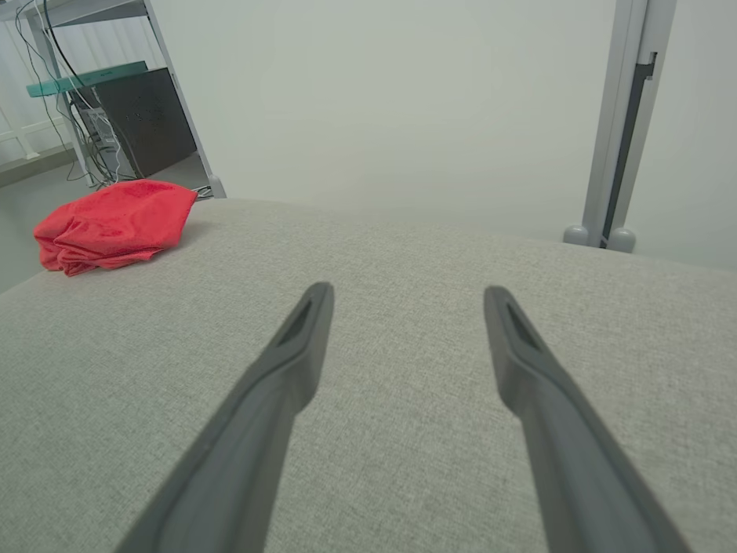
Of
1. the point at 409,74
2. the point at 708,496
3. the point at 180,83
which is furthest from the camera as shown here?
the point at 180,83

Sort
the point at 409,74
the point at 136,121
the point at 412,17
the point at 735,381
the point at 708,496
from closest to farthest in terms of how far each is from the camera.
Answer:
1. the point at 708,496
2. the point at 735,381
3. the point at 412,17
4. the point at 409,74
5. the point at 136,121

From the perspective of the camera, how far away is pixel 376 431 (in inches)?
8.60

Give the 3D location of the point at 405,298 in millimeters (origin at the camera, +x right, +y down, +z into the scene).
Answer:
(31, 18, 315)

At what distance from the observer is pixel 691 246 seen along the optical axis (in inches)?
21.07

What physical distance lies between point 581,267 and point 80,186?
8.662 feet

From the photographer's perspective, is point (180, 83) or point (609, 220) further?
point (180, 83)

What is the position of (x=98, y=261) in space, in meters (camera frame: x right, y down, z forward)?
(-0.293, -0.016, 0.446)

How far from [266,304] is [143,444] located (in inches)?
5.17

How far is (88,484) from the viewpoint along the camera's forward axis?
0.769 ft

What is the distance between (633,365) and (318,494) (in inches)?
7.86

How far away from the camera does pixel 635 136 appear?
50.8 centimetres

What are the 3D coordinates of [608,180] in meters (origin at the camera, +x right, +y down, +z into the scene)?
(0.373, -0.151, 0.554)

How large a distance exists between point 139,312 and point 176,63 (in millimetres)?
862

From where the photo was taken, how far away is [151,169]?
211.3 cm

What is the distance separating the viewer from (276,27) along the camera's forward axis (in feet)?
2.466

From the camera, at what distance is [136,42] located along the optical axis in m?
3.043

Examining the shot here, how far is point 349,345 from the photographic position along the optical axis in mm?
278

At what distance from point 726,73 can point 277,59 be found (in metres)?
0.761

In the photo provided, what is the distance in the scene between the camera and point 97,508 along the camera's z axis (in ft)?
0.727

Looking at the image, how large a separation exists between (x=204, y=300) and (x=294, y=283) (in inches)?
3.23

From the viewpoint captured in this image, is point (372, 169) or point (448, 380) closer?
point (448, 380)

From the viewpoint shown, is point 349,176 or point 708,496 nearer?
point 708,496
